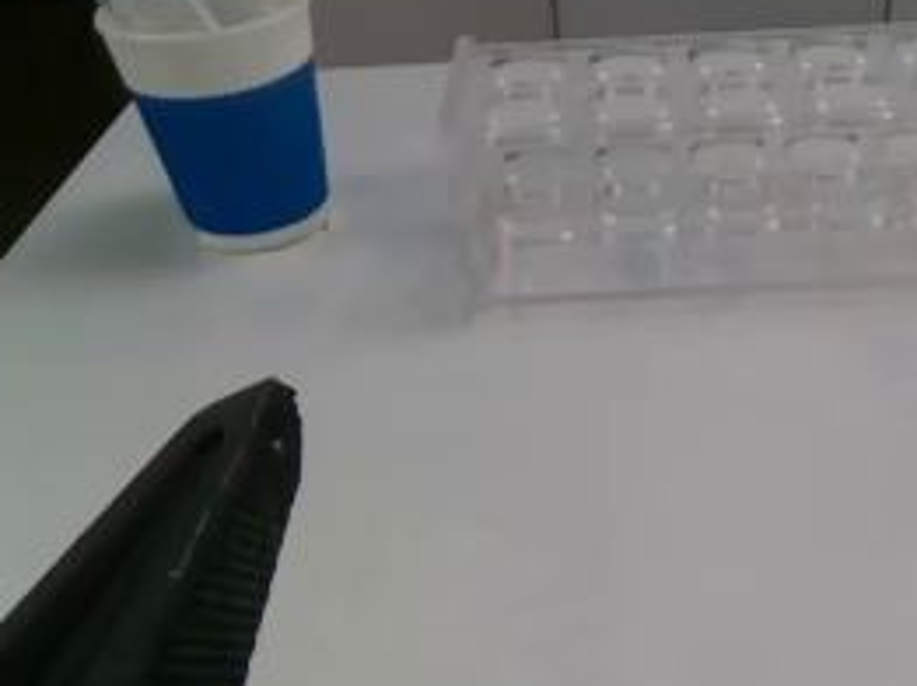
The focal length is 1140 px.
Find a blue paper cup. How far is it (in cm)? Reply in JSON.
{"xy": [218, 82], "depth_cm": 40.7}
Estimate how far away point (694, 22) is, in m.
1.363
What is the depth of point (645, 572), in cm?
31.2
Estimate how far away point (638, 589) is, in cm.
30.7
